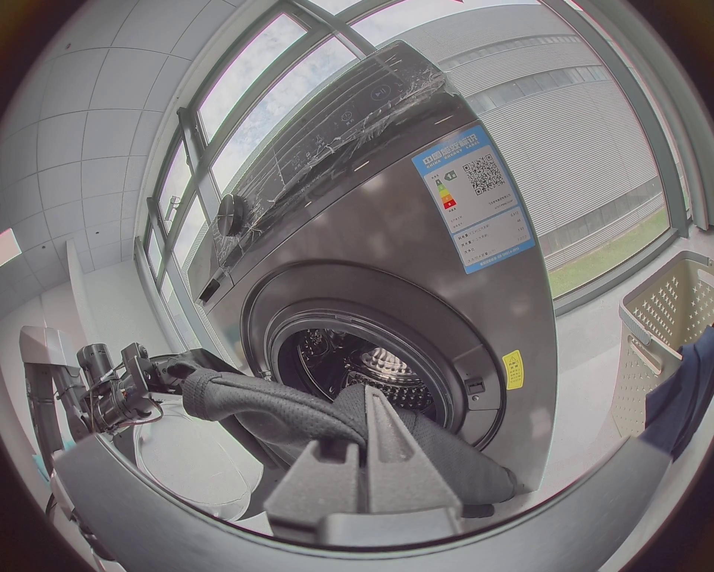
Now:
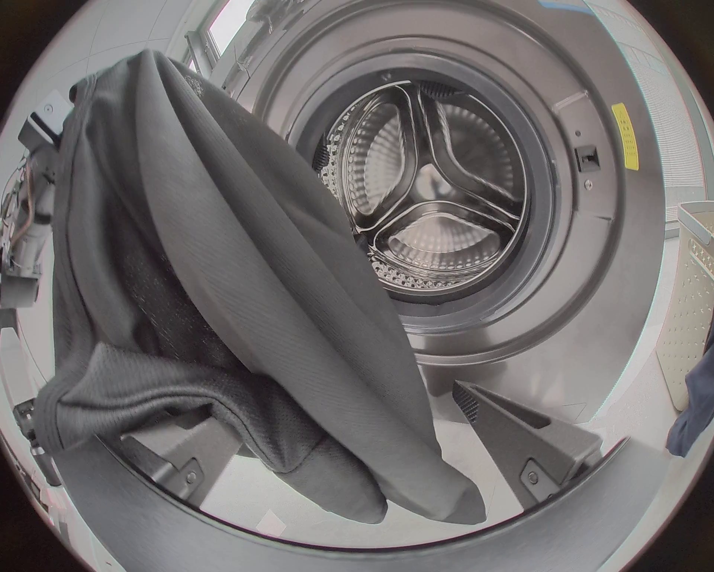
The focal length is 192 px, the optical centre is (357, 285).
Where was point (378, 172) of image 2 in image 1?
hidden
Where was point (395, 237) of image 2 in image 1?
[365, 354]
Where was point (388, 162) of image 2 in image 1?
hidden
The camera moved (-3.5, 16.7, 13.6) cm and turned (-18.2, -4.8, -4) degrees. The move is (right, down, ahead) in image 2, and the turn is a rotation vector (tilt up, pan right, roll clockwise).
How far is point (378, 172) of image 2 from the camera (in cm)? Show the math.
Match in image 1: hidden, so can't triangulate
Depth by eye ≈ 44.8 cm
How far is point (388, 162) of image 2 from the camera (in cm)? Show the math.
Match in image 1: hidden, so can't triangulate
Depth by eye ≈ 42.1 cm
